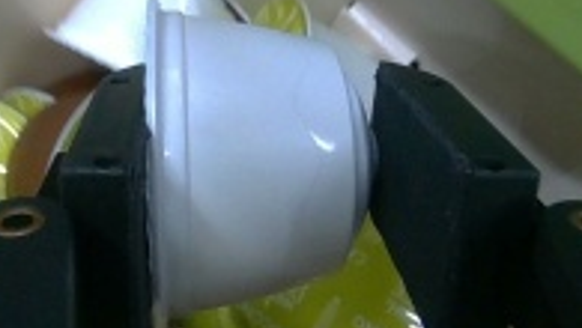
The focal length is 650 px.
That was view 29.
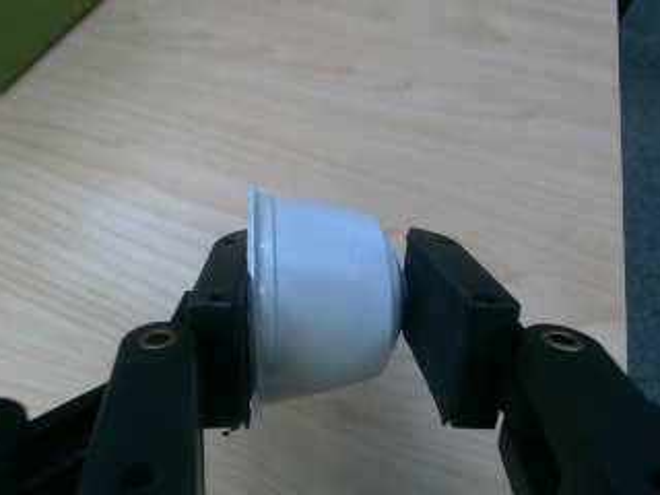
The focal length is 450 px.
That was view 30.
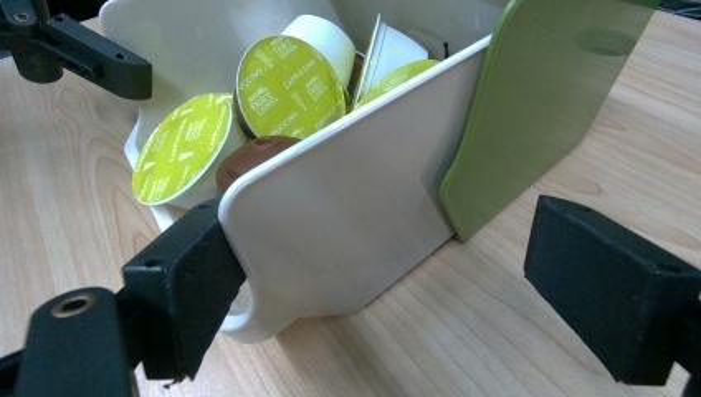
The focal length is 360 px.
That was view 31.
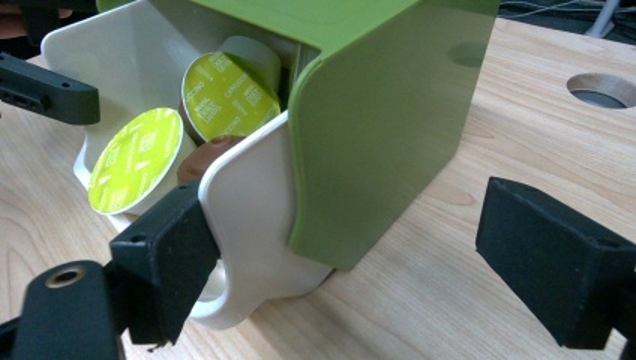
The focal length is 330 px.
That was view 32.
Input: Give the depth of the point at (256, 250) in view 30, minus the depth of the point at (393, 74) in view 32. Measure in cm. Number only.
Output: -2.5
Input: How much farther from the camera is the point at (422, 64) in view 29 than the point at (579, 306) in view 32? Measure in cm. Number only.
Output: 11.0
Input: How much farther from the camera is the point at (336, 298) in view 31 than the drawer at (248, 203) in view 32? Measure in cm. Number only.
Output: 5.8
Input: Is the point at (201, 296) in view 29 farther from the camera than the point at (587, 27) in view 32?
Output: no
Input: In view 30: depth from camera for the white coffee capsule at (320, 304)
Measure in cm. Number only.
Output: 8.6
